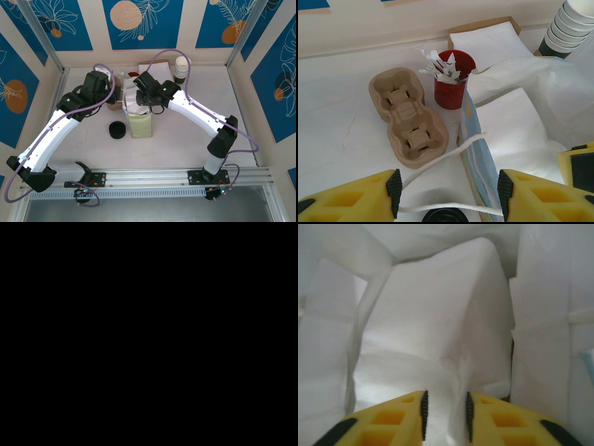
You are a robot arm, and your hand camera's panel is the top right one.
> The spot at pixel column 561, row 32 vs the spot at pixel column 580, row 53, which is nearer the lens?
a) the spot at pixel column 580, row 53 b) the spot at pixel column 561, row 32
b) the spot at pixel column 561, row 32
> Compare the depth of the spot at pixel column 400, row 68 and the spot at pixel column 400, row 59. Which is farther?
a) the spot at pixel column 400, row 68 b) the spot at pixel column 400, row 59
b) the spot at pixel column 400, row 59
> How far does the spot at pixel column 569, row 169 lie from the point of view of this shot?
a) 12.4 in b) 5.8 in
b) 5.8 in
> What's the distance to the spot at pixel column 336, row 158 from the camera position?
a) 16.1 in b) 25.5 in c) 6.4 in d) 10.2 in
a) 16.1 in
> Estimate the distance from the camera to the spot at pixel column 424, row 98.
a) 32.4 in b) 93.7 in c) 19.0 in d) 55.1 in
c) 19.0 in
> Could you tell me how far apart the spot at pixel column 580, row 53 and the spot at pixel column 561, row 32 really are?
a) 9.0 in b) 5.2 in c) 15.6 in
a) 9.0 in
